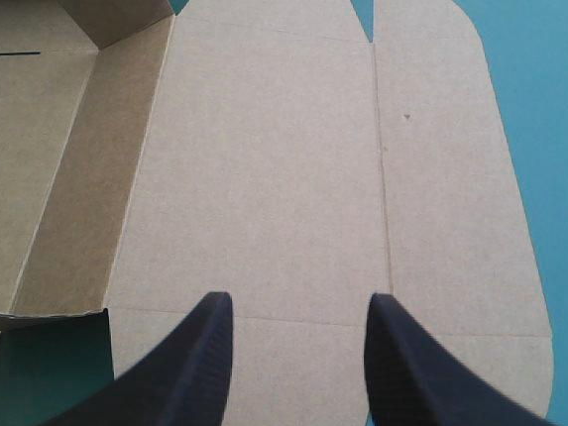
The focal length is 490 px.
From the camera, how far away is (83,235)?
358mm

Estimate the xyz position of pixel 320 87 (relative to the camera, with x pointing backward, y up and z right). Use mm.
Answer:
(-432, 112, 33)

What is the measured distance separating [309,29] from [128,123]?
0.20 metres

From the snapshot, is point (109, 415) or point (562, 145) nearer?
point (109, 415)

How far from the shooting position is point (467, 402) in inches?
2.96

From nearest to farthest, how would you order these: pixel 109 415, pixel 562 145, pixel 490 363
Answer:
pixel 109 415 → pixel 490 363 → pixel 562 145

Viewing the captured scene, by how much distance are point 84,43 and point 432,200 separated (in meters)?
0.36

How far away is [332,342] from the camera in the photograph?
0.32 m

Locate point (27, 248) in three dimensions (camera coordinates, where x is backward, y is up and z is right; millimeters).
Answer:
(-379, -26, -194)

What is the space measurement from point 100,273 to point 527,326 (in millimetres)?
281

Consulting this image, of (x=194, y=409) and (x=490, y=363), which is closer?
(x=194, y=409)

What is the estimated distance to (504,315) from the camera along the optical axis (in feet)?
1.06

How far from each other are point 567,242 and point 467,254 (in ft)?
0.23

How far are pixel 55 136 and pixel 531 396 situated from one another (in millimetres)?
411

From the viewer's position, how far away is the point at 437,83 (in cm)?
42.4

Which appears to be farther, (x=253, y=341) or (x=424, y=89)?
(x=424, y=89)

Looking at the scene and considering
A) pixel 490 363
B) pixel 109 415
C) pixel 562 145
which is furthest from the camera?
pixel 562 145

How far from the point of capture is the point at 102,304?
12.53 inches

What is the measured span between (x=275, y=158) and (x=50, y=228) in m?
0.18

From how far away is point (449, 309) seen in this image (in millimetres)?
326

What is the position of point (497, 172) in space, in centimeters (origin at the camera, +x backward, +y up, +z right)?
(-37.6, 3.1, 16.4)

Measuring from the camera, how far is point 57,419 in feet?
0.23

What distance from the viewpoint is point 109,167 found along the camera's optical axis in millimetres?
384
